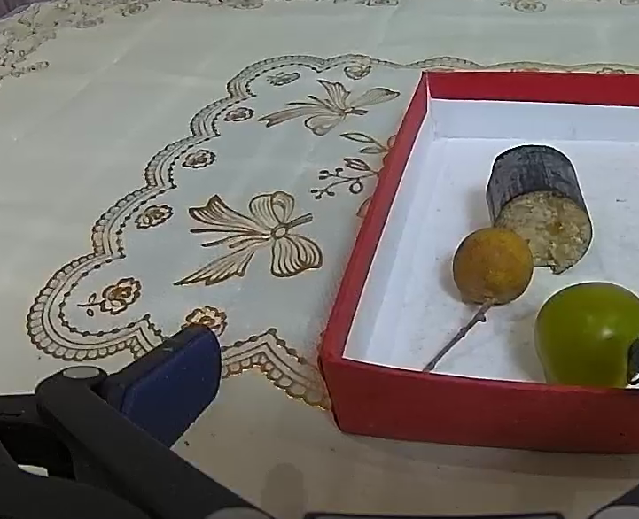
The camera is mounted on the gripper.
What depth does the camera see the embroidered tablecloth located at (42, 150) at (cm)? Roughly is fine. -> 37 cm
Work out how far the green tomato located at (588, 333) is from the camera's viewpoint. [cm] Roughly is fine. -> 17 cm
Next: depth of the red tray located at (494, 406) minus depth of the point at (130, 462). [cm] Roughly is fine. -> 8 cm
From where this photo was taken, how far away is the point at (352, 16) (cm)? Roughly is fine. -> 48 cm
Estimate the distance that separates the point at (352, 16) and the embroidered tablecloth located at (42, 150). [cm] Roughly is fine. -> 25 cm
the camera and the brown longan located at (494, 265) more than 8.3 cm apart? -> yes
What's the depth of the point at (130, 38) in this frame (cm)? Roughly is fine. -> 51 cm
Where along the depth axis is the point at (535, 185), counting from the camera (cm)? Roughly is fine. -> 21 cm
